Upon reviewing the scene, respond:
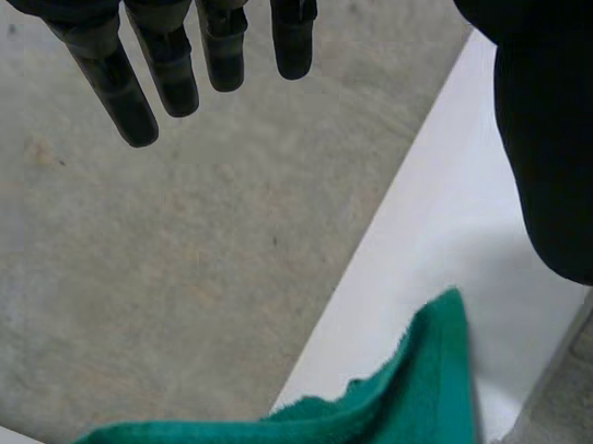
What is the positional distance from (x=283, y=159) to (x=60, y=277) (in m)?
0.31

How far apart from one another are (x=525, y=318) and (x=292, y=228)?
1.226ft

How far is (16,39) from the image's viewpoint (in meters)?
0.51

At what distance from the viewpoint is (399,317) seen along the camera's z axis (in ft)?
1.12

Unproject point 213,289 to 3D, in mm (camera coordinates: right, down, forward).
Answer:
(-106, 87, 553)

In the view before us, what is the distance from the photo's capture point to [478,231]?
292 mm

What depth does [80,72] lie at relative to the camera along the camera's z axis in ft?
1.72

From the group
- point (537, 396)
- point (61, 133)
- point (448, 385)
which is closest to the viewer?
point (537, 396)

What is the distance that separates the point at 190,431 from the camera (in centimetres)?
20.8

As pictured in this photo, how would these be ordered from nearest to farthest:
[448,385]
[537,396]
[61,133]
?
[537,396]
[448,385]
[61,133]

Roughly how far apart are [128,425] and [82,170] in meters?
0.40

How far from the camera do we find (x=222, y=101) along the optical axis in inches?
21.36

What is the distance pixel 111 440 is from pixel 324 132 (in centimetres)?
43.4

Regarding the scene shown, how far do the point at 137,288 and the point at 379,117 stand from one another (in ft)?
1.25

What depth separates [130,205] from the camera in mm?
537

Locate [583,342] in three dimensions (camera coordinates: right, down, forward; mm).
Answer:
(118, 50, 171)

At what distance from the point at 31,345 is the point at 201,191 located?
0.28 meters

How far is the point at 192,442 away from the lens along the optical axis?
0.669ft

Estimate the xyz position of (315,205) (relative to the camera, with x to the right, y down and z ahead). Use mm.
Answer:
(25, -22, 562)

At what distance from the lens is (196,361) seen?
55.5 centimetres

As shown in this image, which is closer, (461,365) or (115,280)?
(461,365)

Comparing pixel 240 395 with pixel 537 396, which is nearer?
pixel 537 396

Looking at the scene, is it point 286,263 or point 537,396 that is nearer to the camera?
point 537,396
